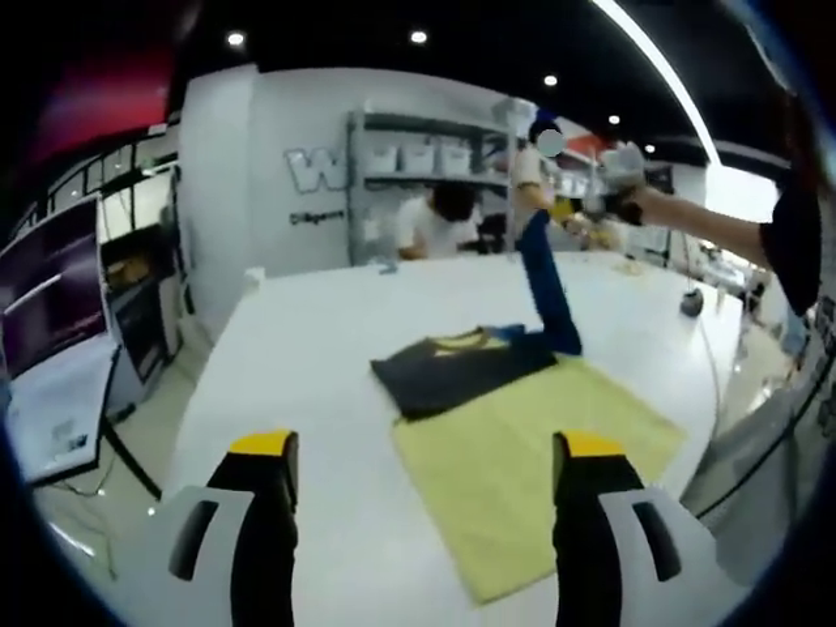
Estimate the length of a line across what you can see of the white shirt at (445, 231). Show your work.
Actual span ≈ 49.0 cm
Edge pixels: (397, 220), (478, 239)
Apparent span = √((478 - 397)² + (239 - 220)²) = 83 px
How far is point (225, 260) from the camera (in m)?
1.982
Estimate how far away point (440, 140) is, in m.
2.640
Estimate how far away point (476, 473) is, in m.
0.261
